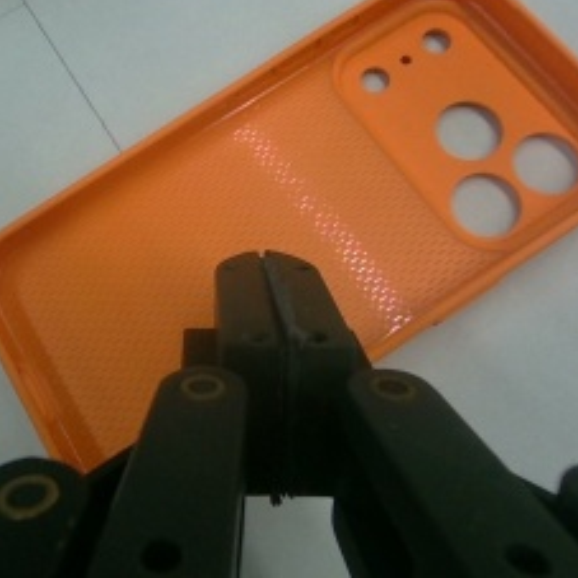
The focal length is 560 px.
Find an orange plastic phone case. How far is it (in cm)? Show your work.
Pixel: (306, 169)
Edge pixels: (23, 400), (572, 53)
Size in pixels = √((572 - 23)² + (400 - 53)²) = 649 px
Physical size ≈ 15.7 cm
Depth = focal length · physical size / size in pixels = 560 · 15.7 / 649 = 13.5 cm
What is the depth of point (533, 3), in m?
0.152
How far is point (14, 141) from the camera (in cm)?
15.4
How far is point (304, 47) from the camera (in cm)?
14.2
